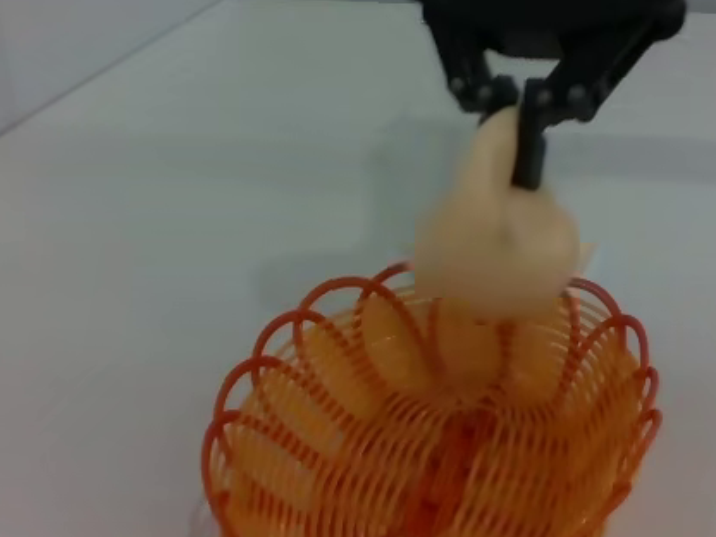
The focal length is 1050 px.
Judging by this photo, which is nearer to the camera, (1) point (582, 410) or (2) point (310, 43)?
(1) point (582, 410)

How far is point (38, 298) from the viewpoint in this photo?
0.482m

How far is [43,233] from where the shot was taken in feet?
1.766

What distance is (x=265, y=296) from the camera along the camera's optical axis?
0.477m

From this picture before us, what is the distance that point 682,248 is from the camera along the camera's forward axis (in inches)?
20.03

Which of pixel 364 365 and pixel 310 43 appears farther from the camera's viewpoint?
pixel 310 43

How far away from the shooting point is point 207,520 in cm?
35.4

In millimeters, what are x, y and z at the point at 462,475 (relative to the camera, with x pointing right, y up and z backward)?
(35, -71, -363)

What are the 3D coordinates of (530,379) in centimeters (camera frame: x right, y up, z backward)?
(6.6, -4.3, -40.7)

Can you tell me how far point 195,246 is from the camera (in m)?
0.522

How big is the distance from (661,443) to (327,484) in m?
0.122

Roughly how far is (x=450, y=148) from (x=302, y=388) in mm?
276

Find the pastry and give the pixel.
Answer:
(496, 248)

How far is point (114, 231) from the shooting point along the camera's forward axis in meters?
0.537

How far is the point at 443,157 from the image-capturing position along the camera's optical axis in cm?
61.0

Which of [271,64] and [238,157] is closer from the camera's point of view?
[238,157]

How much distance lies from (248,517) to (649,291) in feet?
0.757

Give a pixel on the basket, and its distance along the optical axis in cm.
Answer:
(432, 472), 36.5 cm

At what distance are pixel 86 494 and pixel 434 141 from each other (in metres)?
0.337
